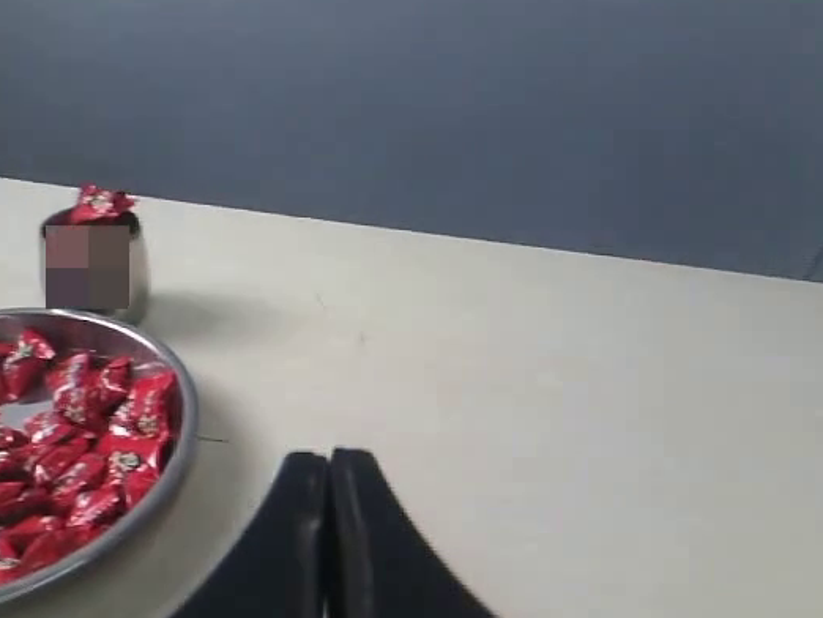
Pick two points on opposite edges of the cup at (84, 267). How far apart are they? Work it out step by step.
Real size ≈ 6.9 cm
Edge pixels: (41, 267), (147, 267)
Size in the image = 147 - 41 = 106 px
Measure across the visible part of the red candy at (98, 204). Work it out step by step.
Real size ≈ 3.9 cm
Edge pixels: (76, 204), (134, 204)
Size in the image = 134 - 76 = 58 px
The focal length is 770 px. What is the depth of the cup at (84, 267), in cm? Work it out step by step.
Depth = focal length * real size / size in the image = 770 * 6.9 / 106 = 50.1 cm
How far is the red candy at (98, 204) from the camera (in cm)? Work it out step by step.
Depth = focal length * real size / size in the image = 770 * 3.9 / 58 = 51.8 cm
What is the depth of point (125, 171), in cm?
101.7
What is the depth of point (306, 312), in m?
0.59
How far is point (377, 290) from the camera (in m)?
0.62
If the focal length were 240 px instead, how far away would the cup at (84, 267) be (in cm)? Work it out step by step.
Depth = focal length * real size / size in the image = 240 * 6.9 / 106 = 15.6 cm
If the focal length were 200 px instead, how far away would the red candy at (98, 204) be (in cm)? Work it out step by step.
Depth = focal length * real size / size in the image = 200 * 3.9 / 58 = 13.4 cm
